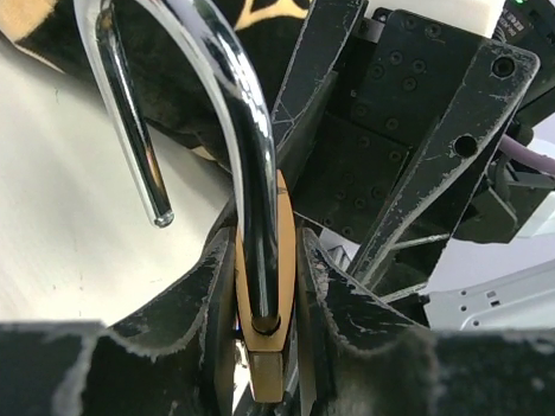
Measured in 3D, the distance from the surface at [110, 251] to the surface at [503, 177] is 28 cm.
The distance separating the surface at [369, 170] and the surface at [412, 38] is roughly 6 cm.
In camera coordinates, the surface at [333, 322] has a depth of 8 cm.
Out of the surface at [29, 167] and the surface at [412, 38], the one further from the camera is the surface at [29, 167].
